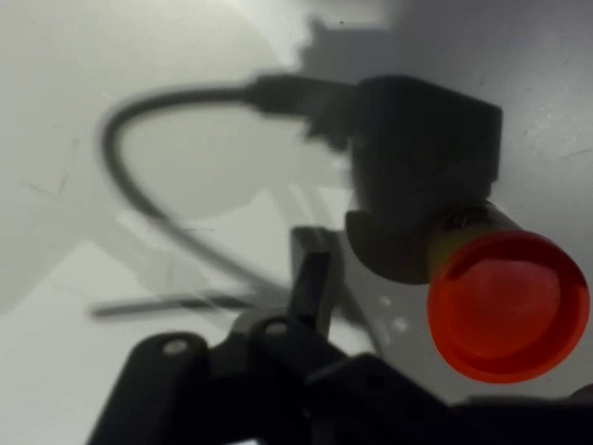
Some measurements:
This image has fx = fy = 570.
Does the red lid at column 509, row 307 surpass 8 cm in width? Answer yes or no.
No.
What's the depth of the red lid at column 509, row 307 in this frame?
0.180 m.
